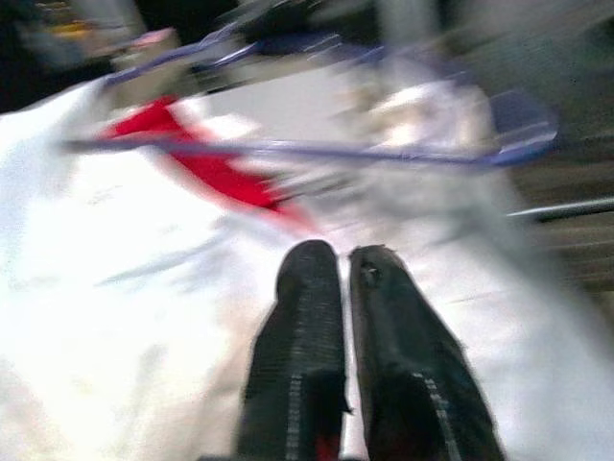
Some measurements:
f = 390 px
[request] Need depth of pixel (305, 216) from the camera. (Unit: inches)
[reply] 10.5
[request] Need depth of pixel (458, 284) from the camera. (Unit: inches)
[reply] 8.7
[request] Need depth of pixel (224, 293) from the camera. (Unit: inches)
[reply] 7.3
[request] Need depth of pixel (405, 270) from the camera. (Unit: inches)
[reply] 3.2
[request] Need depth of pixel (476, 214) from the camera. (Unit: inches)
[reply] 10.3
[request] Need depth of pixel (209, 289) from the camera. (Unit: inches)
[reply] 7.3
